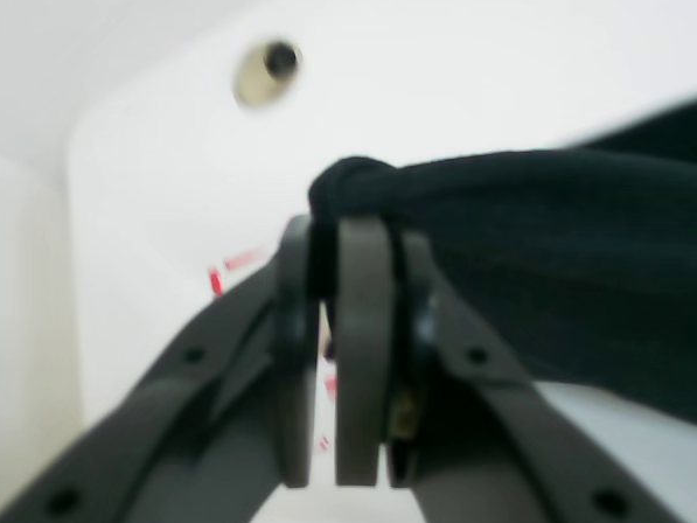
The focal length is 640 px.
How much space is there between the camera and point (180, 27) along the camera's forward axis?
0.597m

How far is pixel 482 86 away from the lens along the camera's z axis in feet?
1.418

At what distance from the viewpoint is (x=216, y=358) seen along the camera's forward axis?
0.085m

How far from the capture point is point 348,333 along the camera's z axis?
93 mm

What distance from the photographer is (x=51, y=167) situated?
79.0 cm

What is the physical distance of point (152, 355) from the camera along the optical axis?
1.594 ft

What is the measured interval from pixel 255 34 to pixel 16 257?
16.03 inches

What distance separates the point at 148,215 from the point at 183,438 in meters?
0.488

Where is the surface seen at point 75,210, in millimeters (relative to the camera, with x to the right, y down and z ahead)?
(-247, -45, 575)

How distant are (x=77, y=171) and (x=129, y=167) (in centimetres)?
6.5

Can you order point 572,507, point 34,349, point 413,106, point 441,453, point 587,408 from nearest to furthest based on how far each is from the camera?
1. point 572,507
2. point 441,453
3. point 587,408
4. point 413,106
5. point 34,349

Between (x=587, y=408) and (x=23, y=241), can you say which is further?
(x=23, y=241)

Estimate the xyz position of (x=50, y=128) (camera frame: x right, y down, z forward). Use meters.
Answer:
(-0.337, -0.149, 0.722)

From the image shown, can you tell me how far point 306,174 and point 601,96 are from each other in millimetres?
208

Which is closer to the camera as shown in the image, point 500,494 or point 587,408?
point 500,494

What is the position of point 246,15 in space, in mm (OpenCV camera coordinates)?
(-89, -213, 562)

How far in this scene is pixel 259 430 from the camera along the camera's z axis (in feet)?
0.298

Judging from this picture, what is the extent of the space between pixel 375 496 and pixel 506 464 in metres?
0.327

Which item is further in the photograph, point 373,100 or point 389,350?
point 373,100

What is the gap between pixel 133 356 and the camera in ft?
1.619

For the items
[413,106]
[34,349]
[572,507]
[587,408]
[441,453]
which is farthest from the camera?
[34,349]

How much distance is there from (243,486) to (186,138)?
0.489 meters

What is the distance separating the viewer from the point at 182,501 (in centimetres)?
7.3
